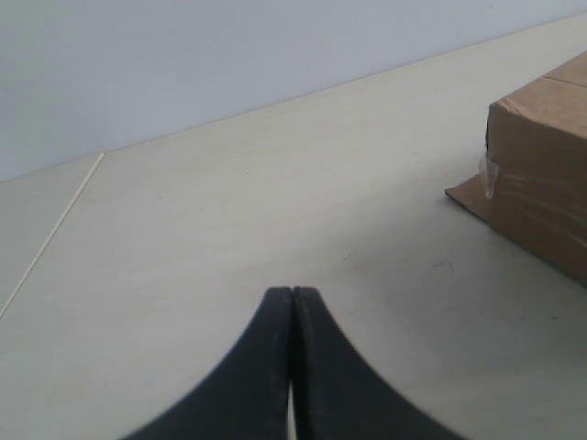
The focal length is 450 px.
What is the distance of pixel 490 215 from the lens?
0.336 m

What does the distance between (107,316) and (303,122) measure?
33.0 cm

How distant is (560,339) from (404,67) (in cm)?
45.5

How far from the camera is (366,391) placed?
7.1cm

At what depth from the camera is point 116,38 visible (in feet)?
1.935

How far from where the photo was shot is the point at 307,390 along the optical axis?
74 millimetres

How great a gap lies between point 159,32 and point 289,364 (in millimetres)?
579

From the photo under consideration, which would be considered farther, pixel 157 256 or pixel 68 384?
pixel 157 256

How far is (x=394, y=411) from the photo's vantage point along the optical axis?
6.6cm

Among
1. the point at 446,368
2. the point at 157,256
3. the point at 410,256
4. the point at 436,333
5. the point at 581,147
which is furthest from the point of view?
the point at 157,256

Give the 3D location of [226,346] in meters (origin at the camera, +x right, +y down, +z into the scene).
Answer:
(-0.048, 0.107, 0.332)

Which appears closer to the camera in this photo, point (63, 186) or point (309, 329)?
point (309, 329)

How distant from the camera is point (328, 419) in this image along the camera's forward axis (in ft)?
0.206

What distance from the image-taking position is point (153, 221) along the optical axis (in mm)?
503

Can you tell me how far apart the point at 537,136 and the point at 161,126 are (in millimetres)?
536

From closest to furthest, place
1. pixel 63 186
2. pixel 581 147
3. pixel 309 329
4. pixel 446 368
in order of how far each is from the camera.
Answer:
1. pixel 309 329
2. pixel 581 147
3. pixel 446 368
4. pixel 63 186

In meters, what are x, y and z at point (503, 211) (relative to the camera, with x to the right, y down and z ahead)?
(0.148, 0.008, 0.318)

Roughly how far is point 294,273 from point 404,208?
0.369 ft

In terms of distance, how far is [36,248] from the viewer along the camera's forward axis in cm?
53.1

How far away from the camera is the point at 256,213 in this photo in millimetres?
455

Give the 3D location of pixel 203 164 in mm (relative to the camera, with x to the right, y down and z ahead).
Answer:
(-114, -45, 578)

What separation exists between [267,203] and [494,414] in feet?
0.920

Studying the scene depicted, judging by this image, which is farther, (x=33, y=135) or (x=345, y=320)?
(x=33, y=135)
